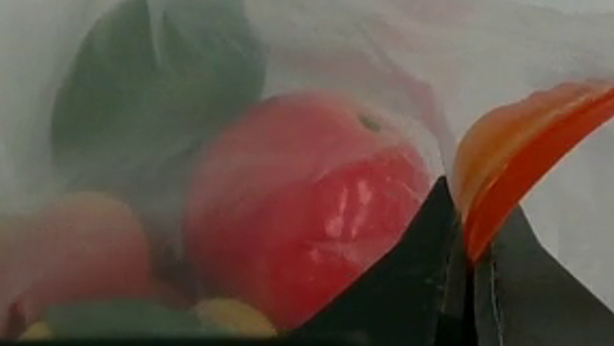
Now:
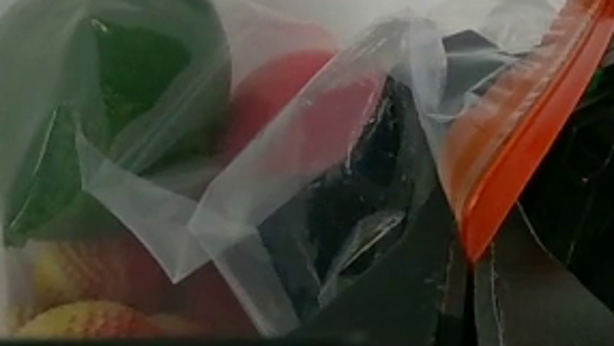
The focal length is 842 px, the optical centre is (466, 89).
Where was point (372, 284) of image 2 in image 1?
on the gripper
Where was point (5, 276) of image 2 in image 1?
out of view
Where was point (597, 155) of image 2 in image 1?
moved
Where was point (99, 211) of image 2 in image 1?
out of view
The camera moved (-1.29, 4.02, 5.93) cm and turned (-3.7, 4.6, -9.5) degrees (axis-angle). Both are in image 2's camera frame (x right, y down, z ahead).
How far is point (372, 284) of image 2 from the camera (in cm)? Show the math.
In image 1: it moves with the camera, so can't triangulate
Estimated depth ≈ 9.5 cm
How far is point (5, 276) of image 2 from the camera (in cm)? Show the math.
In image 1: out of view, so can't triangulate
Estimated depth ≈ 24.6 cm
